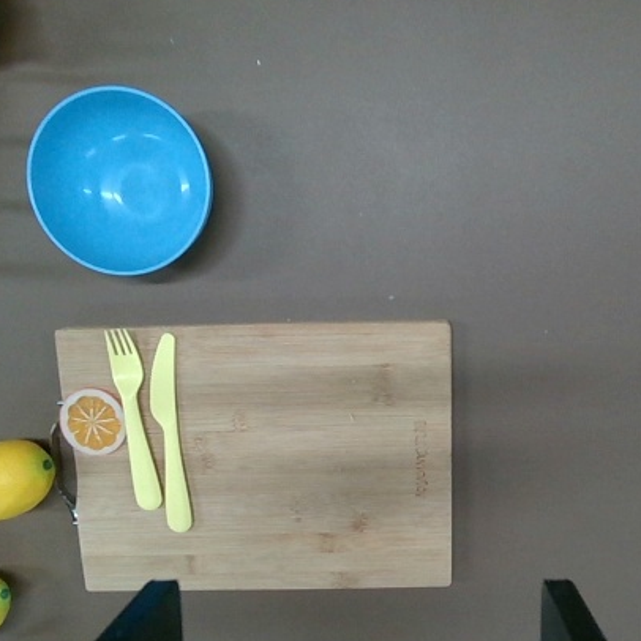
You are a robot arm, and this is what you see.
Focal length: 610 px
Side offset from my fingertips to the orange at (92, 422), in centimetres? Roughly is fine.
Close to 25 centimetres left.

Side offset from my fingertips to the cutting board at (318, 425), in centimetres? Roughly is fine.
Close to 6 centimetres left.

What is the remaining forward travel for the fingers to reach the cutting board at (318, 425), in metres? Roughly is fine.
Close to 0.36 metres.

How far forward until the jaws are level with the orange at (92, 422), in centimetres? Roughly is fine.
Around 35 centimetres forward.

